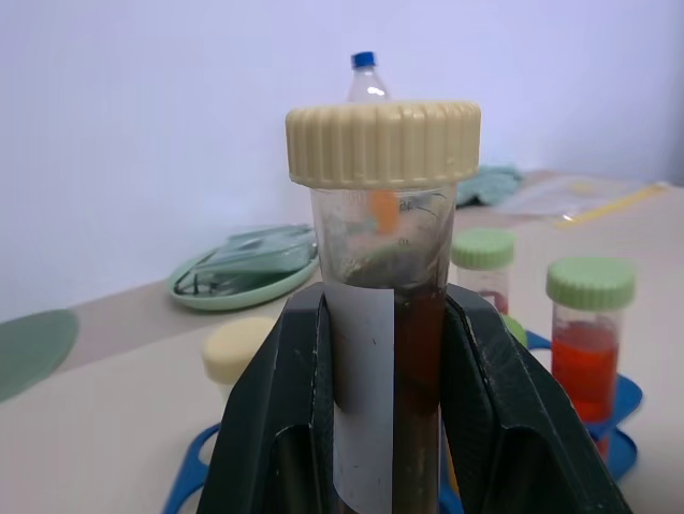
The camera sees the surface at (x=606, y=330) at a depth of 184 millimetres.
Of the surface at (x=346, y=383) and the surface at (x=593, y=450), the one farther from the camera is the surface at (x=346, y=383).
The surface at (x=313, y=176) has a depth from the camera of 70 millimetres.
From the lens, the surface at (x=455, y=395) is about 73 millimetres away.
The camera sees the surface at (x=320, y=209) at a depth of 76 millimetres.
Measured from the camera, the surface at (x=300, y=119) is 69 millimetres away.
